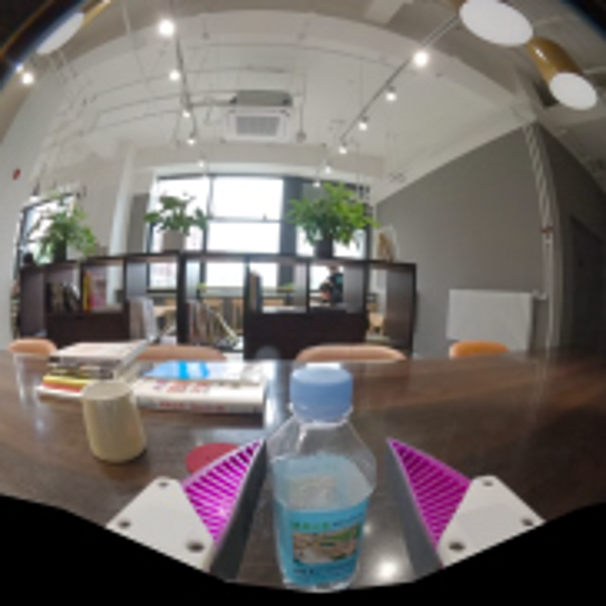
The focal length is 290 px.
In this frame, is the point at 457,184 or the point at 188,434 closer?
the point at 188,434

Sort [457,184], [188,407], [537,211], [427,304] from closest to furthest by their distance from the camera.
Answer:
[188,407] < [537,211] < [457,184] < [427,304]

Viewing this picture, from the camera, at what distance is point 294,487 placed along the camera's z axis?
127 millimetres

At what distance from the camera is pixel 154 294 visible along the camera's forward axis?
5658 millimetres

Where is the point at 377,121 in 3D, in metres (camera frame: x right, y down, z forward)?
(1.223, -3.180, 4.194)

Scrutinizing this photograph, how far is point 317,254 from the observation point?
1874mm

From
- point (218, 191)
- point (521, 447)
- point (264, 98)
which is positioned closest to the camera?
point (521, 447)

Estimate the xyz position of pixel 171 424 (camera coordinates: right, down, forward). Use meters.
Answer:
(-0.219, 0.193, 0.411)

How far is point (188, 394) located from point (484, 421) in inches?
21.53

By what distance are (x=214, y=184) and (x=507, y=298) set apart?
6124 millimetres

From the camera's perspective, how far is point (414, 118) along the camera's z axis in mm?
3719

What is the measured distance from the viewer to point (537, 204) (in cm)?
216.6

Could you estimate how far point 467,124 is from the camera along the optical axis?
10.248 feet

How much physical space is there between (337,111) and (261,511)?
535.0cm

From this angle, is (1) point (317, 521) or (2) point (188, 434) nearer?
(1) point (317, 521)

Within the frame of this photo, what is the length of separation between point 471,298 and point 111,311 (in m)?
3.833

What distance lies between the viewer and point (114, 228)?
4.984 m

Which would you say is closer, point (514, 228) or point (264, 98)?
point (514, 228)

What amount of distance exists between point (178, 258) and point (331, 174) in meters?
5.438

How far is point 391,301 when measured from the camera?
2.245 metres

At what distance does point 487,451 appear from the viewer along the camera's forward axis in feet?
1.043

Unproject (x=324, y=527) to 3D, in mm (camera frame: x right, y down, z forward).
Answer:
(10, 119, 120)

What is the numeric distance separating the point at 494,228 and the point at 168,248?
11.351 ft
